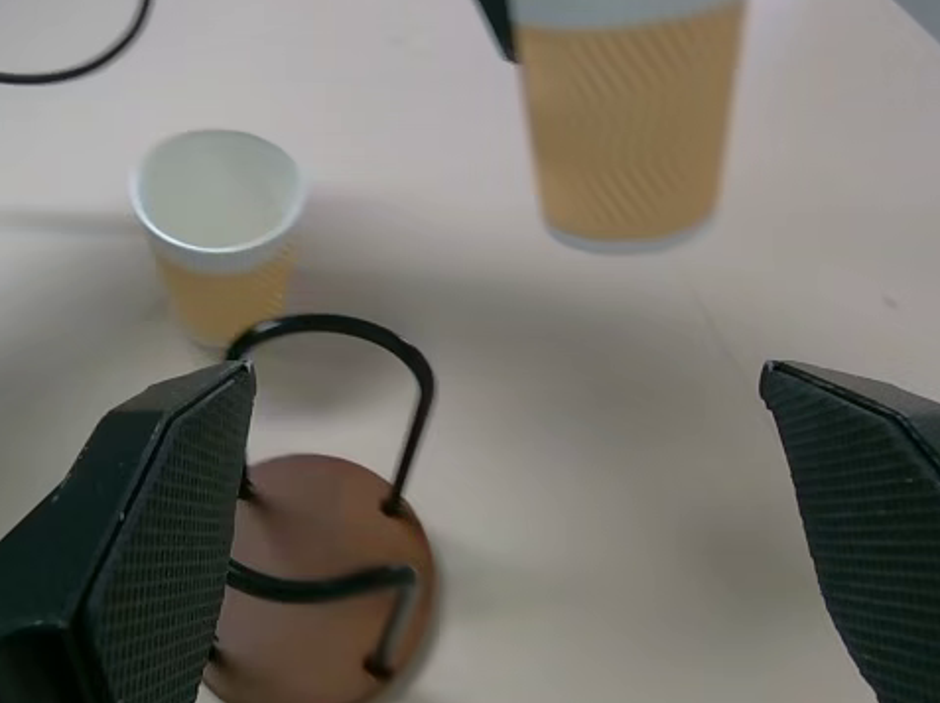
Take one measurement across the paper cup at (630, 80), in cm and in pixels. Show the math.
Real size: about 5.7 cm
Opposite edges: (525, 98), (735, 64)
Size in pixels = sqrt((735 - 525)^2 + (98 - 64)^2) = 213 px
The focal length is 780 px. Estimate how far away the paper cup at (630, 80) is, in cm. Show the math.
Depth = focal length * real size / size in pixels = 780 * 5.7 / 213 = 20.9 cm
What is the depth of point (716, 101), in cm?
21.3
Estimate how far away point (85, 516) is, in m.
0.07
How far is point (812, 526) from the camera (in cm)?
9.3
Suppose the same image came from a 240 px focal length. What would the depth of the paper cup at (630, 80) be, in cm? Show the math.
Depth = focal length * real size / size in pixels = 240 * 5.7 / 213 = 6.4 cm
